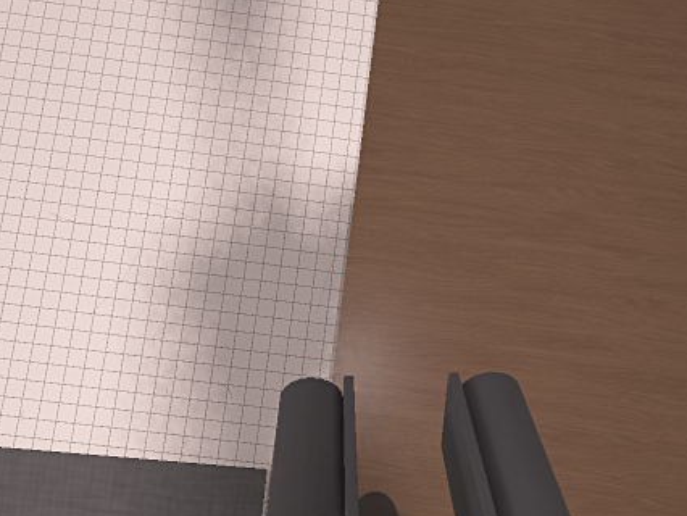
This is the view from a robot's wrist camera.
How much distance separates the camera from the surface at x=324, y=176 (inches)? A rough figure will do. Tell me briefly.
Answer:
Estimated at 12 in.
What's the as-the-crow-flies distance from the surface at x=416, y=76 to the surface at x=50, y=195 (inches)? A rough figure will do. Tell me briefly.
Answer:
About 42 in apart.
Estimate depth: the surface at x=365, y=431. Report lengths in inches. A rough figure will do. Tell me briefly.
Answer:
Depth: 45 in.
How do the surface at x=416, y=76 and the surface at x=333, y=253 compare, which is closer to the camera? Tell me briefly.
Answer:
Should be the surface at x=333, y=253.
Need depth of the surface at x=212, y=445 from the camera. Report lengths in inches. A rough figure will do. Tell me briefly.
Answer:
Depth: 12 in.
